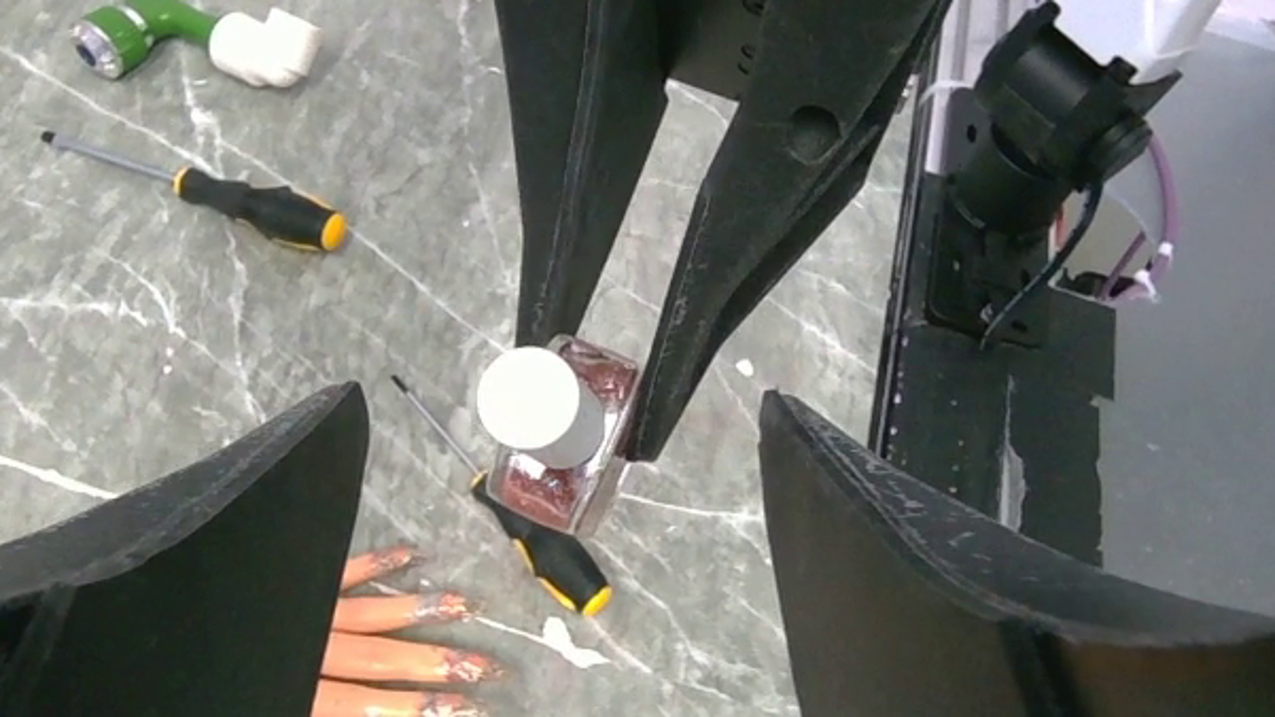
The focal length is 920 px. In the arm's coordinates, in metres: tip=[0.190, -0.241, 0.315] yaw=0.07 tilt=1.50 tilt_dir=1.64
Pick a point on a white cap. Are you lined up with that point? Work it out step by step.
White cap: pixel (537, 404)
Spot straight below the gripper: (562, 410)
Offset right in the picture ≈ -0.003 m
Offset up in the picture ≈ -0.006 m
Picture right, in the arm's axes = (cos(yaw), sin(yaw)) = (cos(0.07), sin(0.07)) = (0.998, 0.070)
Picture up, in the arm's axes = (-sin(yaw), cos(yaw)) = (-0.070, 0.998)
Move = offset right · picture right + offset up · picture up = -0.003 · (0.998, 0.070) + (-0.006) · (-0.070, 0.998) = (-0.003, -0.006) m
New position = tip + move = (0.190, -0.241) + (-0.003, -0.006) = (0.187, -0.247) m
Distance to move = √((-0.003)² + (-0.006)²) = 0.007 m
Lined up (within 0.02 m)? 0.007 < 0.02, so yes
